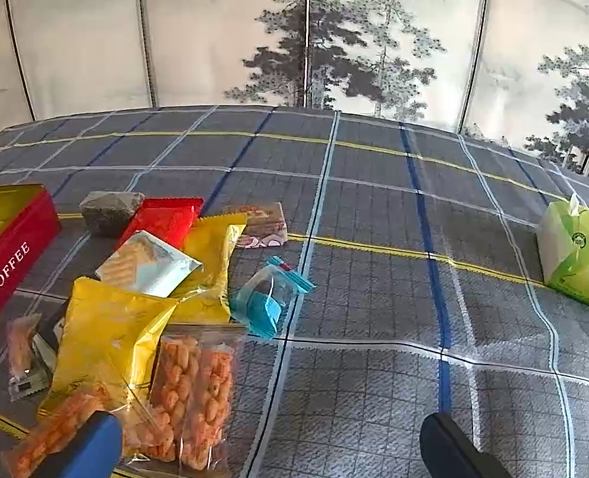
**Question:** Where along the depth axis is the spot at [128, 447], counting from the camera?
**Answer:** About 14.6 cm from the camera.

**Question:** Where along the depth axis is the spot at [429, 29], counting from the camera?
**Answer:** About 86.2 cm from the camera.

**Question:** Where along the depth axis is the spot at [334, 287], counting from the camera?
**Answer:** About 26.8 cm from the camera.

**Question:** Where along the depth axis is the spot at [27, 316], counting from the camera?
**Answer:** About 22.4 cm from the camera.

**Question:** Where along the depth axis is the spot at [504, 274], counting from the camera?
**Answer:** About 29.3 cm from the camera.

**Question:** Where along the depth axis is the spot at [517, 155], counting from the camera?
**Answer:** About 55.1 cm from the camera.

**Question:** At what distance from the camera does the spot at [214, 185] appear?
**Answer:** Estimated at 37.8 cm.

